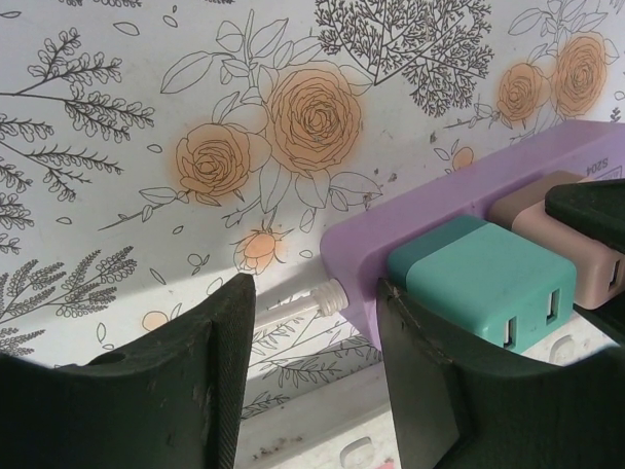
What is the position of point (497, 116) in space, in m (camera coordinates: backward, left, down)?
(-0.190, -0.088, -0.056)

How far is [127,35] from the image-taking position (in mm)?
123

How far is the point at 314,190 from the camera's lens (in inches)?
6.46

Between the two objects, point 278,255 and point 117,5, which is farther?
point 278,255

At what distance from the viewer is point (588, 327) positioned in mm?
220

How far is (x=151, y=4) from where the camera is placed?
0.12 metres

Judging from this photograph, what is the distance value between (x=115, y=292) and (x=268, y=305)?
2.36 inches

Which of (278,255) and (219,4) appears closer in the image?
(219,4)

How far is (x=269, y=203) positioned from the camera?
158 mm

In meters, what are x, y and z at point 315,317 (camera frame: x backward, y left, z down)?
(-0.183, -0.001, 0.038)

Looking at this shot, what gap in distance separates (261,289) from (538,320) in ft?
0.33

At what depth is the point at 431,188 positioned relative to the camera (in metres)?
0.18

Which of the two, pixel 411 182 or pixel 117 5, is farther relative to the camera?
pixel 411 182

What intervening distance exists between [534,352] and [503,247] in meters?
0.11

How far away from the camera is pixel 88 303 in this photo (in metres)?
0.14

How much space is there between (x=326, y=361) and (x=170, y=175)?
113mm

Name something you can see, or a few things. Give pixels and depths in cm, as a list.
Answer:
- floral table (109, 141): 13.0 cm

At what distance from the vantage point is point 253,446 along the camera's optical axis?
16.7 centimetres
